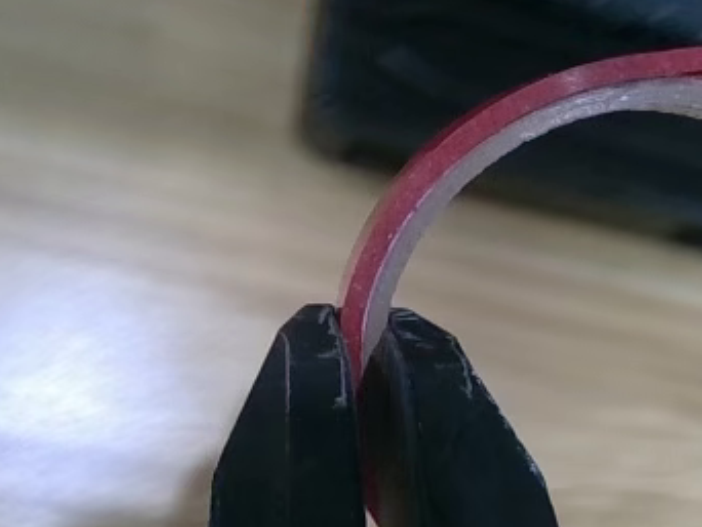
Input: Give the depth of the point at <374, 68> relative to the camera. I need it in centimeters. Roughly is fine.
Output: 29
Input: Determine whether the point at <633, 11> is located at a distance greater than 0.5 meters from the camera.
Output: no
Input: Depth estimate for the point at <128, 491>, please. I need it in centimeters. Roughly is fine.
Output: 26
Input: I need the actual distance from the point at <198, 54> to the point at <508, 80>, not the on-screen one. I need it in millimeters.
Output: 116
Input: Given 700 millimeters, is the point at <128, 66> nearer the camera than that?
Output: yes
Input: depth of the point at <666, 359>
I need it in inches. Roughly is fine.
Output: 14
